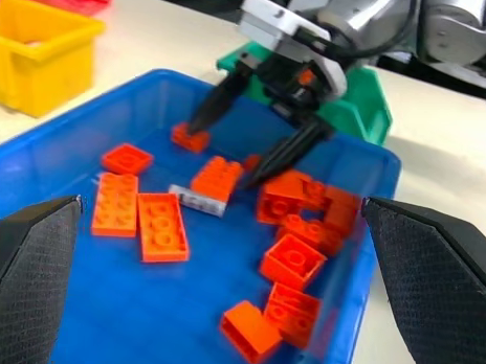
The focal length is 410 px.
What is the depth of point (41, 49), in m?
0.376
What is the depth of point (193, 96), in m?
0.395
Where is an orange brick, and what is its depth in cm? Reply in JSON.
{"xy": [251, 334], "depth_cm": 22.9}
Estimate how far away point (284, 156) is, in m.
0.303
